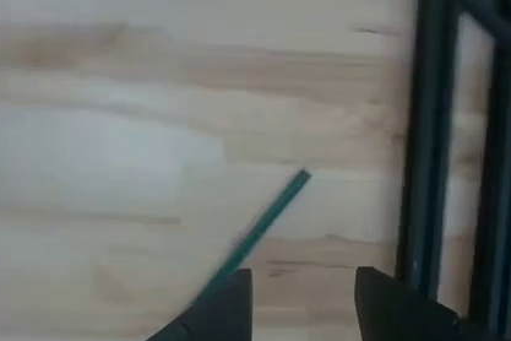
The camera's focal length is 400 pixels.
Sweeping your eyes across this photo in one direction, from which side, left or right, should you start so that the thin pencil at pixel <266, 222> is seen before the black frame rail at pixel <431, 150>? left
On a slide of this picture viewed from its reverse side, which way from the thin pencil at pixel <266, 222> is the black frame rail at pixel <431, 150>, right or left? left
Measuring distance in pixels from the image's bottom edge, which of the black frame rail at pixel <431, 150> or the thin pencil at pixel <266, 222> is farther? the black frame rail
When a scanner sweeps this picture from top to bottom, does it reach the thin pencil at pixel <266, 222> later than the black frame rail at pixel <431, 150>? yes
